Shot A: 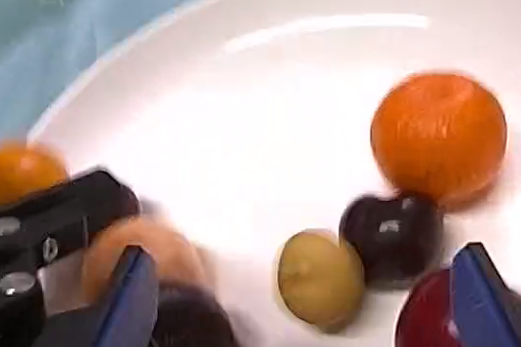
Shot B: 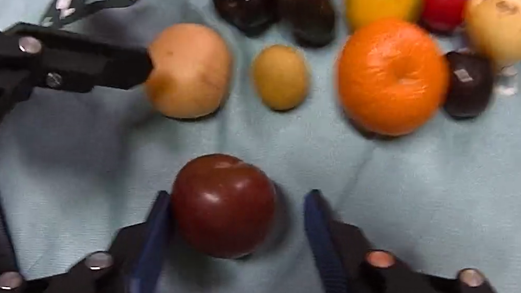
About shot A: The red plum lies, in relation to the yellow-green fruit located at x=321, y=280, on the right side of it in the image.
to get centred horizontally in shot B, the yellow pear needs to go left.
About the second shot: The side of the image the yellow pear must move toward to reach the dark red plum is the left.
